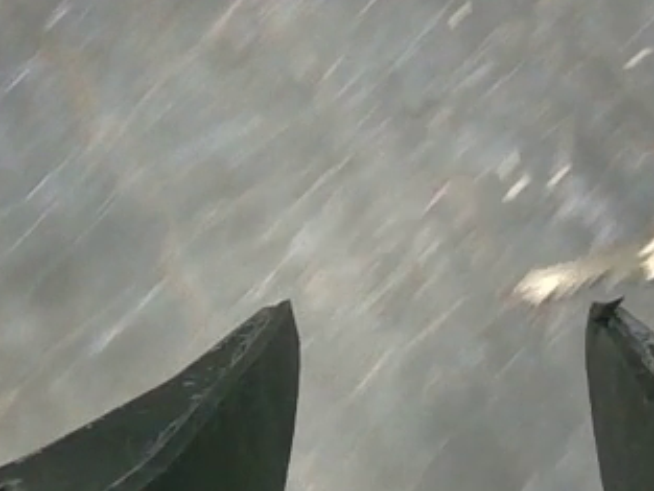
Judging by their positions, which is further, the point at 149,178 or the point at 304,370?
the point at 149,178

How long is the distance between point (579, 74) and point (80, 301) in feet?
0.44

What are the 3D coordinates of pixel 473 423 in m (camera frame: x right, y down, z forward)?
(0.034, 0.040, 0.203)

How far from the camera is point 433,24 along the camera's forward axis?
22.4 centimetres

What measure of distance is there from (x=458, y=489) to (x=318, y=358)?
0.146ft

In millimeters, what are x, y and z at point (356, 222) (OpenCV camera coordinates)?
(8, -6, 220)

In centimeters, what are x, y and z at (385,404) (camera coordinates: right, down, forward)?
(1.4, 3.6, 20.9)

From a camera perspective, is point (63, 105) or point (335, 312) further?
point (63, 105)

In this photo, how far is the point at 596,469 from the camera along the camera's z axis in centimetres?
19.4

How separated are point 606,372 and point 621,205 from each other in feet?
0.26

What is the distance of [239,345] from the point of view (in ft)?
0.41

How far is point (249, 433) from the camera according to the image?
0.390ft

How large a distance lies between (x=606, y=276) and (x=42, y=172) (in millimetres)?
146

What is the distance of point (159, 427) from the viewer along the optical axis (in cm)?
9.6

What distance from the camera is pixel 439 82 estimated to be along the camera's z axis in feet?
0.72

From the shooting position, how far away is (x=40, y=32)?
0.25 metres

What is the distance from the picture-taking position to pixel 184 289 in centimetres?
22.8

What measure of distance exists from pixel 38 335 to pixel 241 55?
86 millimetres

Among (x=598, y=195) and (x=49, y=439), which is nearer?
(x=598, y=195)

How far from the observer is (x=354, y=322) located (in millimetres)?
215

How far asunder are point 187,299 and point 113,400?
0.03 meters
